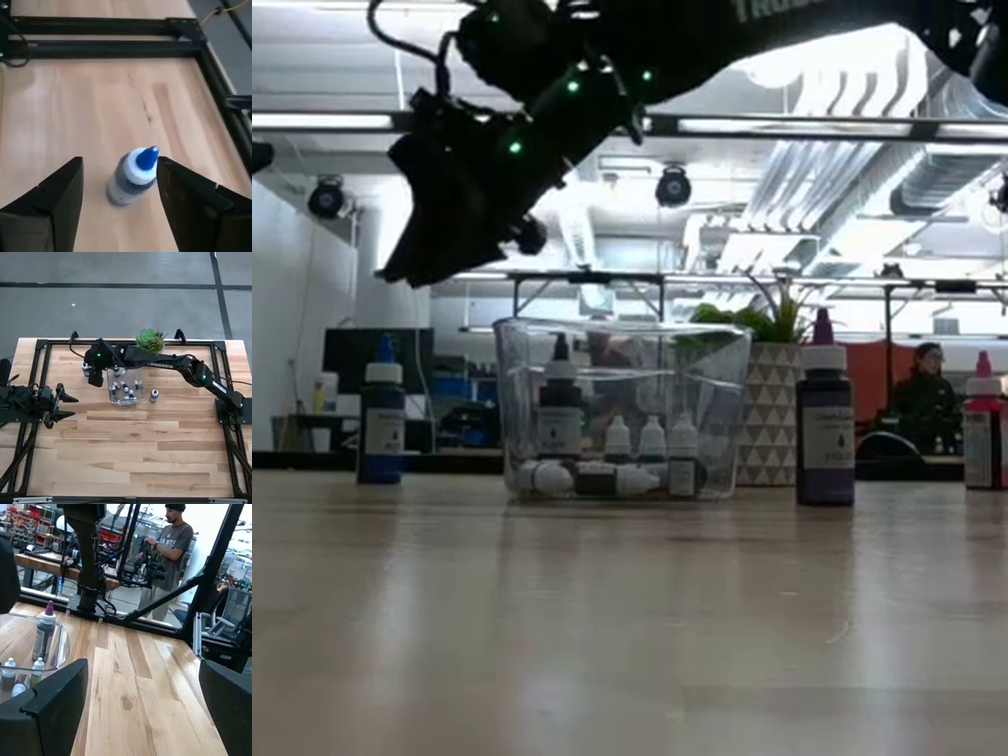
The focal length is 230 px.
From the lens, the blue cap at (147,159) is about 16.9 centimetres away.
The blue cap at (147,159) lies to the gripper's right.
